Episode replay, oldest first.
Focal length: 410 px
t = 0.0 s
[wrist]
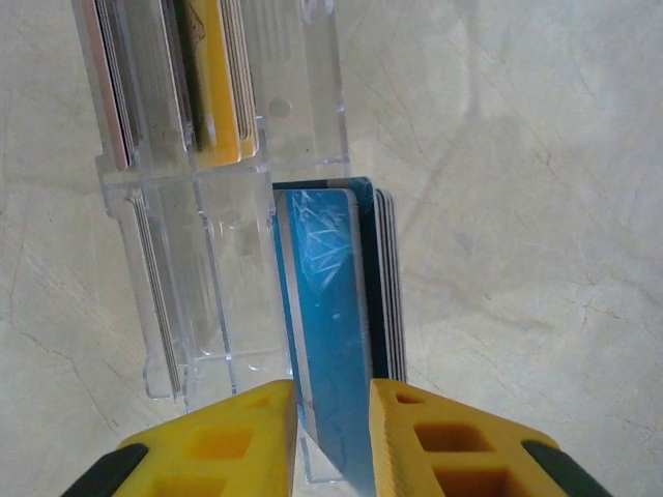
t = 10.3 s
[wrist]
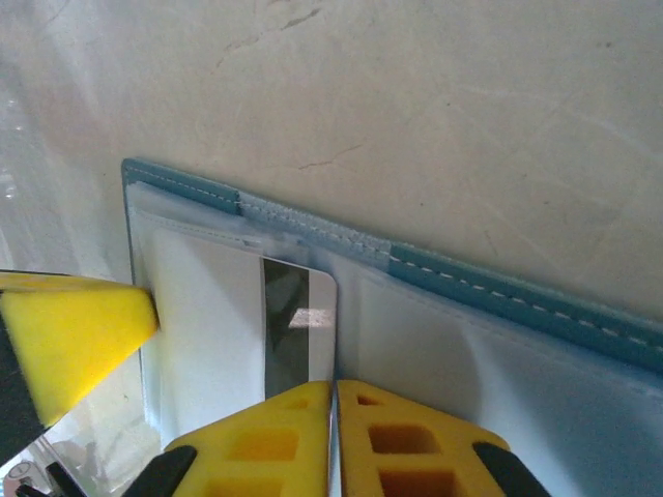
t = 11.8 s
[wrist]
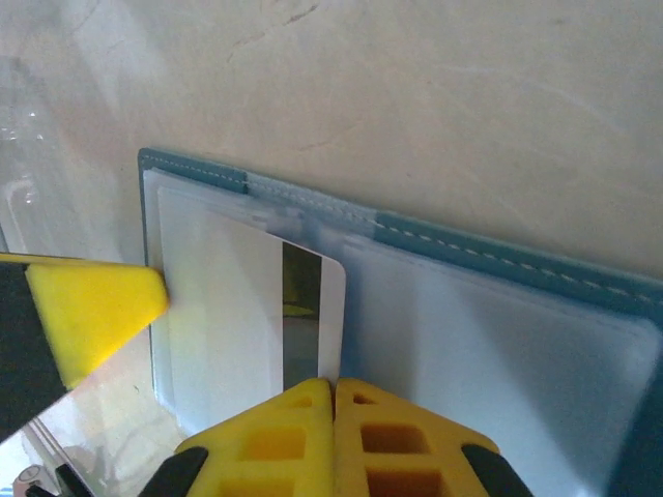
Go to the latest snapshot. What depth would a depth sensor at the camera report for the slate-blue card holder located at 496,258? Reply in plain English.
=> The depth at the slate-blue card holder located at 496,258 is 7.2 cm.
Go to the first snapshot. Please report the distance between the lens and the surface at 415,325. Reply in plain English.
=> Along the camera's viewing axis, the surface at 415,325 is 22.4 cm out.
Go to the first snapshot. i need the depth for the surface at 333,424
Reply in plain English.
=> The photo places the surface at 333,424 at a depth of 11.7 cm.
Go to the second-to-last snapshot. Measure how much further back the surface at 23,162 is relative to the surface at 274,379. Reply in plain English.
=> Measured from the camera, the surface at 23,162 sits behind the surface at 274,379 by 9.6 cm.
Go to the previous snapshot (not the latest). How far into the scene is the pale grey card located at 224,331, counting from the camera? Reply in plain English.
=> Looking through the camera, the pale grey card located at 224,331 is about 11.3 cm away.
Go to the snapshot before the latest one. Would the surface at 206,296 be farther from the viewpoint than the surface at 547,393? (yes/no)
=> Yes
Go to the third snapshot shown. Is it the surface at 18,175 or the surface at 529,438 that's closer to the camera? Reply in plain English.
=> From the camera's viewpoint, the closer of the surface at 18,175 and the surface at 529,438 is the surface at 529,438.
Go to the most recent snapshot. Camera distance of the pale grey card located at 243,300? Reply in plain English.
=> In camera coordinates, the pale grey card located at 243,300 has a depth of 11.8 cm.
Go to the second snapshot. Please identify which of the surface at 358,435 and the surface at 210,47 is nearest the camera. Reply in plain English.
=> Between the surface at 210,47 and the surface at 358,435, the nearer to the camera turns out to be the surface at 358,435.
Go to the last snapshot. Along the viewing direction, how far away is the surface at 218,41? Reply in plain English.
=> The depth of the surface at 218,41 is 10.5 cm.
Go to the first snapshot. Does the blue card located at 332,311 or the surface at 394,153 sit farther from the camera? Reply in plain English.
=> Comparing the blue card located at 332,311 with the surface at 394,153, the object at greater depth is the surface at 394,153.
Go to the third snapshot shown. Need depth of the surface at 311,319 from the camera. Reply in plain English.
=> From the lens, the surface at 311,319 is about 10.1 cm away.
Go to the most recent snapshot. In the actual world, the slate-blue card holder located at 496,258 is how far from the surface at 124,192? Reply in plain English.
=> The direct distance between the slate-blue card holder located at 496,258 and the surface at 124,192 works out to 14.5 cm.
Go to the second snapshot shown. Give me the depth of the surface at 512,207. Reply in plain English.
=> Seen from the camera, the surface at 512,207 lies at a depth of 6.2 cm.
